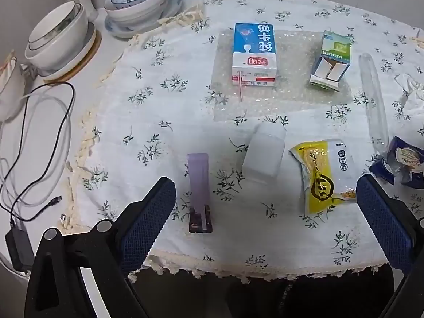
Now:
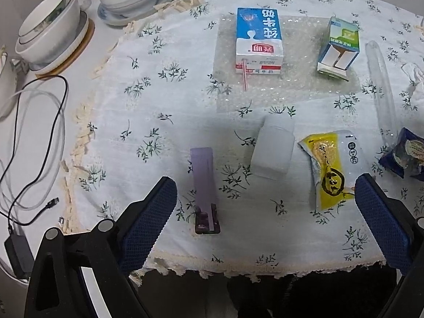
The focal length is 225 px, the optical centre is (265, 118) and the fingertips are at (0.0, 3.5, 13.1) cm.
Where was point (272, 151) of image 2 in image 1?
[264, 157]
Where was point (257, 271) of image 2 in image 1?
[247, 271]
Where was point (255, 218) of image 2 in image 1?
[246, 220]
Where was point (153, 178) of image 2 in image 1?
[152, 180]
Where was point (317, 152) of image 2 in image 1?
[307, 159]
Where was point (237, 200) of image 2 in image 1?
[230, 202]
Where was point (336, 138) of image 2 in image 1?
[326, 146]
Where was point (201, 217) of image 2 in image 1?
[195, 217]
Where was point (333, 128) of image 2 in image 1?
[324, 137]
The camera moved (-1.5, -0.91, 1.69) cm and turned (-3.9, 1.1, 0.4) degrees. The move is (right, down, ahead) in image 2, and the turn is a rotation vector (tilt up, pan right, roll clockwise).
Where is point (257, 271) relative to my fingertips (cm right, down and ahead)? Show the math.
In image 1: (247, 271)
Lens distortion: large, but it has little effect on this depth
Without the rotation = (247, 271) rotated by (3.9, -1.1, -0.4) degrees = (244, 250)
Disparity in y = 250 - 271 = -21 px
Pixels from centre = 250 - 118 = 132 px
Depth = (focal length · move down - pixels from centre · move ahead) / disparity = (225 · (-0.91) - 132 · 1.69) / (-21) = (-204.75 - 223.08) / (-21) = -427.83 / (-21) = 20.4 cm
Right of the camera ≈ -0.8 cm
Down from the camera ≈ 16.5 cm
Offset = (right, down, depth) - fingertips = (-0.8, 16.5, 20.4) - (0.0, 3.5, 13.1) = (-0.8, 13.0, 7.3) cm
Between the fingers? no
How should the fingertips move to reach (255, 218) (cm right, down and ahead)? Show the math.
In image 1: (246, 220)
Lens distortion: too large to triangulate
Estimated depth ≈ 23.6 cm
Right of the camera ≈ -1.1 cm
Down from the camera ≈ 11.2 cm
Offset = (right, down, depth) - fingertips = (-1.1, 11.2, 23.6) - (0.0, 3.5, 13.1) = (-1.1, 7.7, 10.5) cm
Between the fingers? no
